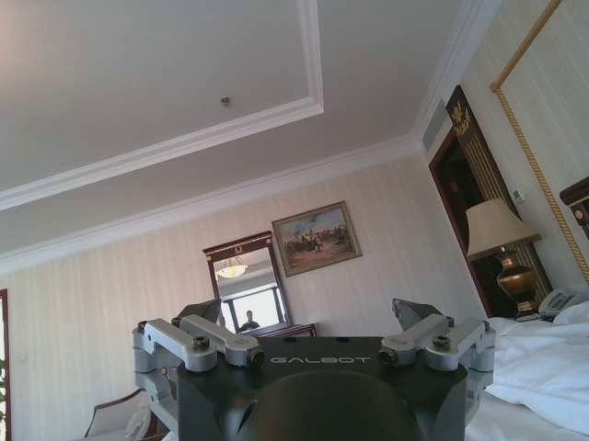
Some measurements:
- Looking at this photo, what's the depth of the spot at pixel (x=76, y=169)?
- Roughly 3.05 m from the viewpoint.
- What is the distance between the spot at pixel (x=241, y=310) and the spot at pixel (x=154, y=180), measured point to point?
- approx 1.52 m
- How far is the spot at pixel (x=154, y=180) from where the picture was taken?
- The depth is 3.35 m.
- 2 m — is the spot at pixel (x=144, y=272) closer than that to the camera? Return a boolean.
- False
- What's the distance to the spot at pixel (x=241, y=310) from the camera position?
- 3.61 m, roughly.
- Depth to the spot at pixel (x=346, y=184), please.
- Roughly 3.85 m.
